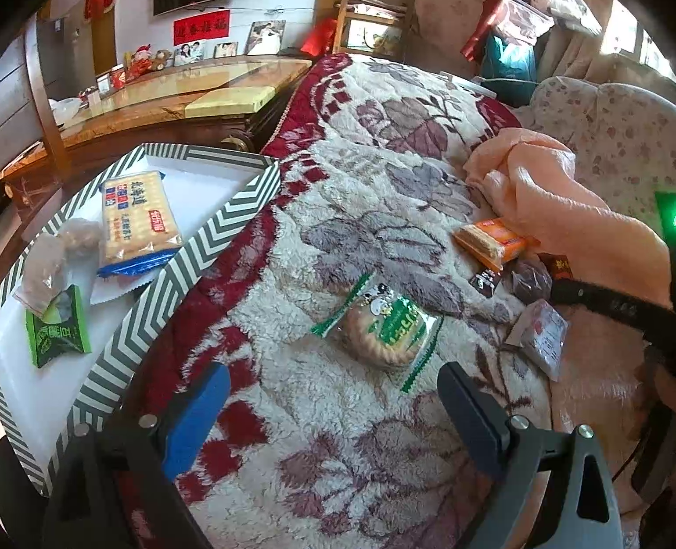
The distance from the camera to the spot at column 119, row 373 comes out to 112 mm.
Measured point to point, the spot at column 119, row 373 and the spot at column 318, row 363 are 129 mm apart.
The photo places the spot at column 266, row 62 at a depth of 874 mm.
